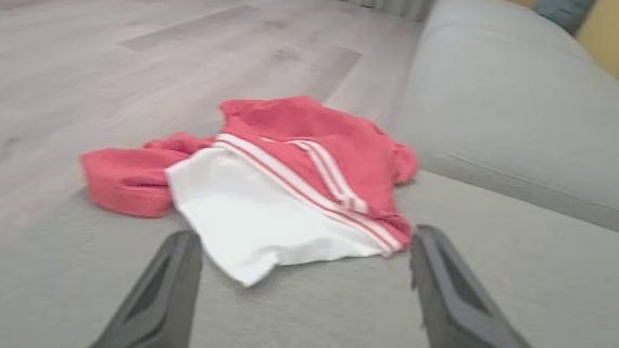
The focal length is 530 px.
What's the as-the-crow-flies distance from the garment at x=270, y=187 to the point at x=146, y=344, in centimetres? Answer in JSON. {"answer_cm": 32.1}
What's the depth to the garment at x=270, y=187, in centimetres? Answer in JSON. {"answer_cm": 39.6}
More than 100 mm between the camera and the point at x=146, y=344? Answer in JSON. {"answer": false}
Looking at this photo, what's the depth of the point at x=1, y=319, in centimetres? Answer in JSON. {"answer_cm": 27.0}
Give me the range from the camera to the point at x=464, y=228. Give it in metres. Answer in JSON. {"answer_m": 0.435}
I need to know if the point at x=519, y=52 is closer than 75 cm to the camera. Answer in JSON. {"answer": false}
